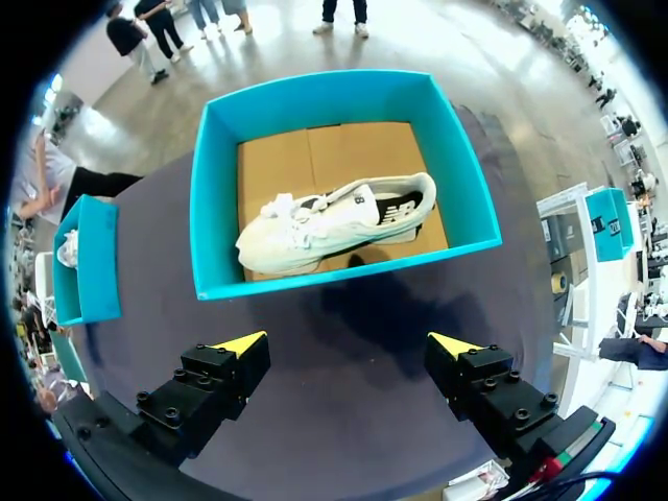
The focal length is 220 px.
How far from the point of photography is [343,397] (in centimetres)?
33.1

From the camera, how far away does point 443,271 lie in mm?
362

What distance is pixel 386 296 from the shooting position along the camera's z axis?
1.157 feet

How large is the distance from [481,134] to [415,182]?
341 mm

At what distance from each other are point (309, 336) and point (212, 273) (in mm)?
183

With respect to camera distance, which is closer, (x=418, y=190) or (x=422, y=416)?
(x=418, y=190)

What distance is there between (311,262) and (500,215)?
39.6 cm

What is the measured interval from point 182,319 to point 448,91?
0.821 m

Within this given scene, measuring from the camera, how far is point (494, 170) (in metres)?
0.392

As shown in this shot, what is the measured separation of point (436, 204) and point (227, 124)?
1.328 ft

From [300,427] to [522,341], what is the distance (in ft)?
1.670

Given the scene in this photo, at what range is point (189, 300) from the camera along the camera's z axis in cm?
33.1

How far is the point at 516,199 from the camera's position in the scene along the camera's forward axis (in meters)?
0.391

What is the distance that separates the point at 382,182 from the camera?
28.0 cm

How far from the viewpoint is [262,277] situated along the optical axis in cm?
34.0

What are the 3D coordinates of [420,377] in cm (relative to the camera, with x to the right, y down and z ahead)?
(13.0, 21.9, 34.1)

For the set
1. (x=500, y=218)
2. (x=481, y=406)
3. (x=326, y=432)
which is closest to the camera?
(x=481, y=406)

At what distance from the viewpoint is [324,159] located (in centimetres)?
36.5

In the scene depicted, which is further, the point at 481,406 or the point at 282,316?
the point at 282,316

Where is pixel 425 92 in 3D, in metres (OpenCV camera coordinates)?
(0.131, -0.281, 0.282)

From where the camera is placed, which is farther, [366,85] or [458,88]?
[458,88]

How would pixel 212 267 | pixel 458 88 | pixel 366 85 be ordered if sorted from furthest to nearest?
pixel 458 88 → pixel 366 85 → pixel 212 267

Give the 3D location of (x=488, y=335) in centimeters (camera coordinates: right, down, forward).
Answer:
(28.2, 15.8, 35.6)
